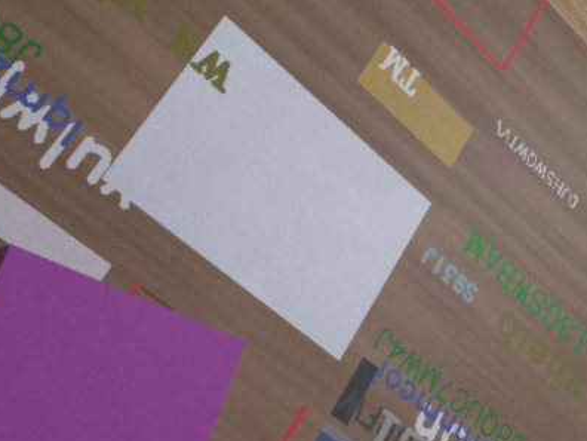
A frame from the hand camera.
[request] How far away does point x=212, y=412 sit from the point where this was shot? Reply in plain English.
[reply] Roughly 0.136m.
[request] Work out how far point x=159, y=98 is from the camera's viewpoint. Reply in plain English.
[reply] Roughly 0.161m from the viewpoint.
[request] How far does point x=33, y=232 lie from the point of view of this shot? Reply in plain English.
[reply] Maybe 0.147m.
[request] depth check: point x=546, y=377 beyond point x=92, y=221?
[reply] Yep
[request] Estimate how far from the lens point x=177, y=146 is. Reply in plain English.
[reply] About 0.162m.
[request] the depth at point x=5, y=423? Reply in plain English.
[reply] Around 0.119m.
